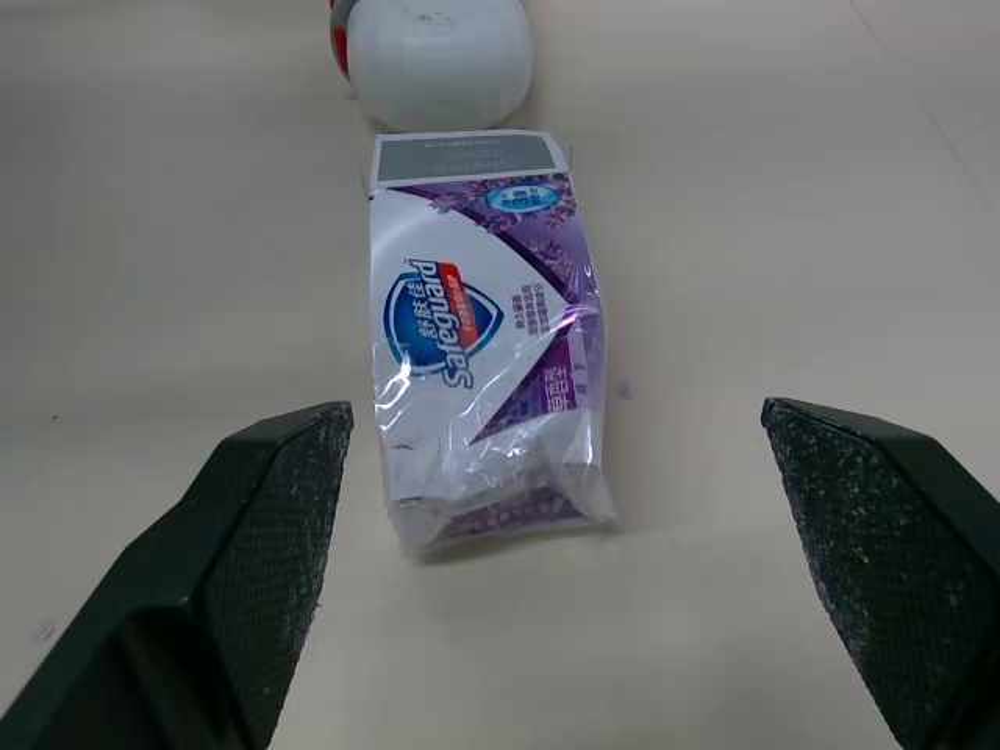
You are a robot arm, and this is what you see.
Q: Can I get the width of the soap bar, in m?
A: 0.055 m.
